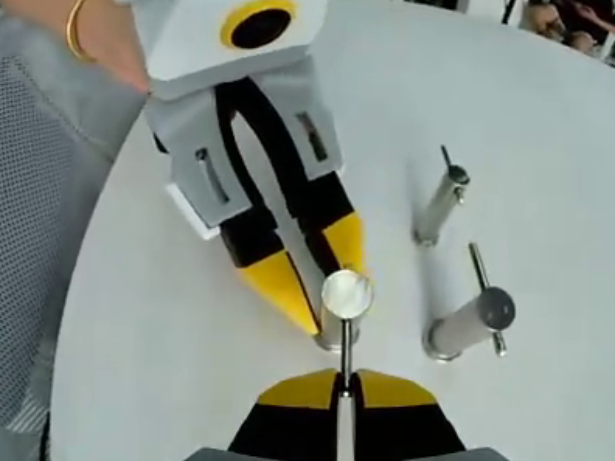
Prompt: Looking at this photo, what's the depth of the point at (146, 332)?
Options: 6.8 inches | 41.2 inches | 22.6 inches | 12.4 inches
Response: 6.8 inches

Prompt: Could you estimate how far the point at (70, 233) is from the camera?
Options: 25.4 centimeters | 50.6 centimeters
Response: 25.4 centimeters

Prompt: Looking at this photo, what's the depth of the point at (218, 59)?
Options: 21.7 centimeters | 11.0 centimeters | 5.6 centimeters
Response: 11.0 centimeters

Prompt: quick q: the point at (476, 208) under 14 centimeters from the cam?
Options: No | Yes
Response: No

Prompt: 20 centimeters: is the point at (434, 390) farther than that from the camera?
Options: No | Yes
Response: No

